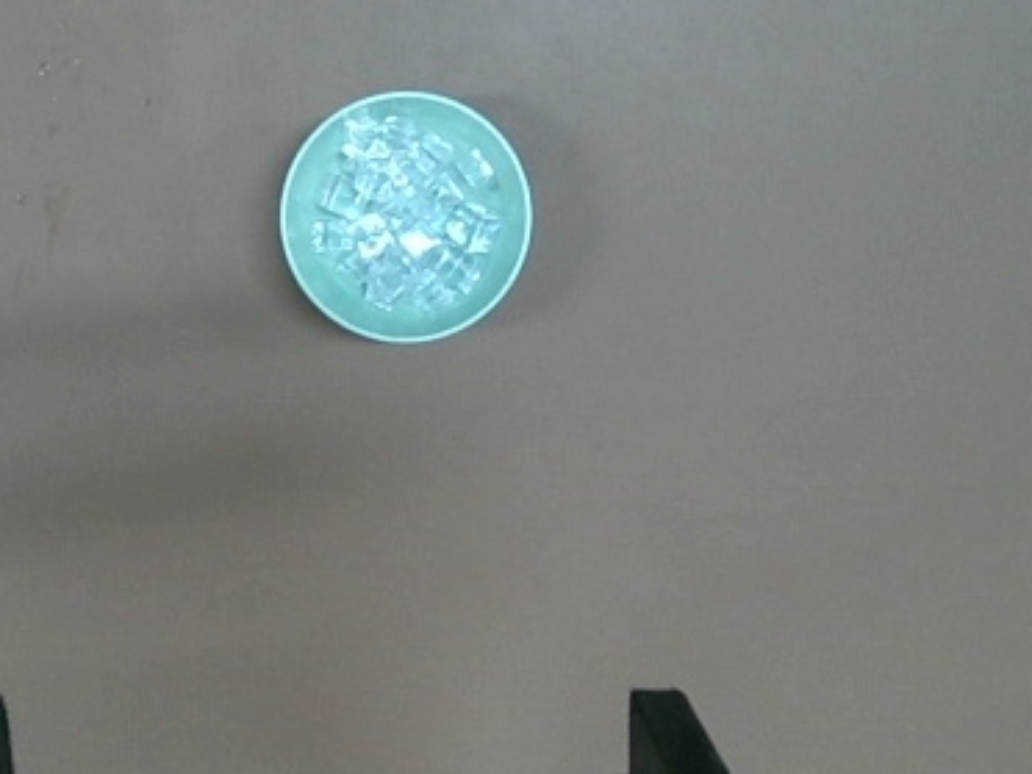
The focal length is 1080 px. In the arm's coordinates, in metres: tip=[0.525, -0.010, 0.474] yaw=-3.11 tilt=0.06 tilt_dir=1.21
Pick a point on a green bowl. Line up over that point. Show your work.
Green bowl: pixel (339, 292)
Going straight down, the gripper lands at: (382, 293)
Gap right in the image: about -0.024 m
Gap up in the image: about 0.002 m
Image right, in the arm's axes = (cos(yaw), sin(yaw)) = (cos(-3.11), sin(-3.11)) = (-1.000, -0.032)
Image up, in the arm's axes = (-sin(yaw), cos(yaw)) = (0.032, -1.000)
Move = gap right * image right + gap up * image up = -0.024 * (-1.000, -0.032) + 0.002 * (0.032, -1.000) = (0.024, -0.001) m
New position = tip + move = (0.525, -0.010) + (0.024, -0.001) = (0.549, -0.011) m
Length of the move = sqrt(0.024^2 + (-0.001)^2) = 0.024 m
Already lined up (within 0.02 m)? 0.024 >= 0.02, so no
